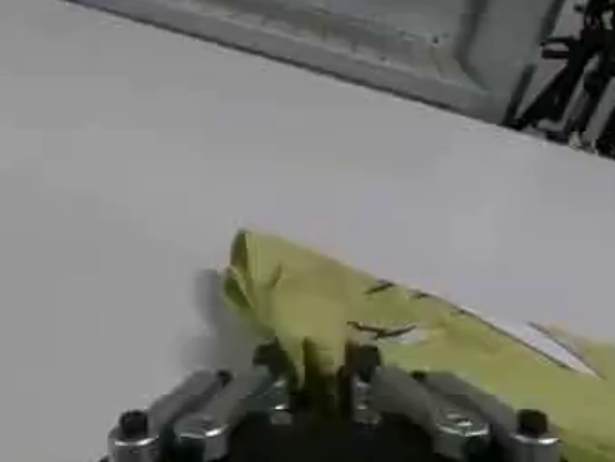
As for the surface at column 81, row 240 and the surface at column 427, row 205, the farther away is the surface at column 427, row 205.
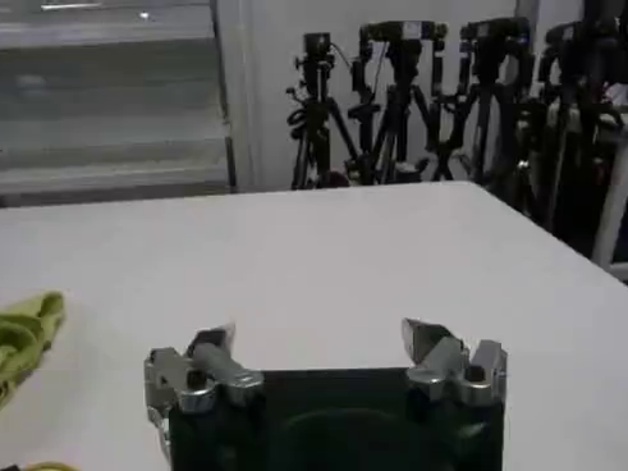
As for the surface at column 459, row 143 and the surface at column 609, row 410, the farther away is the surface at column 459, row 143.
